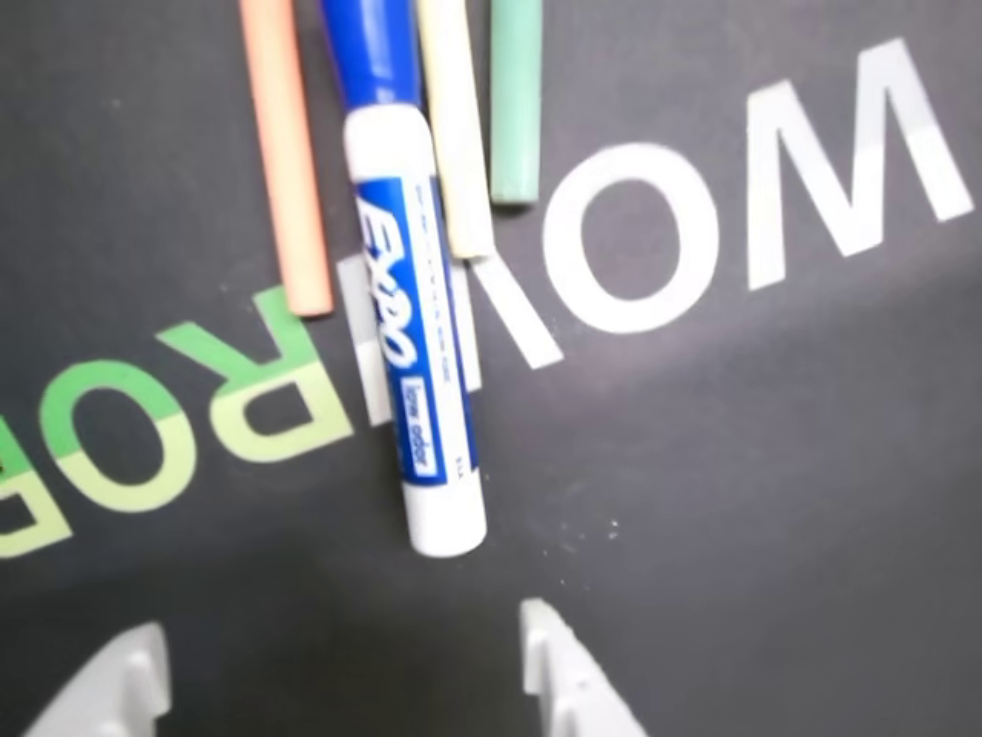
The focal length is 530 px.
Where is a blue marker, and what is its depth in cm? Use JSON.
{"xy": [370, 31], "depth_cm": 9.4}
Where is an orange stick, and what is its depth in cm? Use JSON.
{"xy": [278, 72], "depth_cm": 10.3}
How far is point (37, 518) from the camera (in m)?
0.14
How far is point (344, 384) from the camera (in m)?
0.13
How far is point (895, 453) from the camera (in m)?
0.13
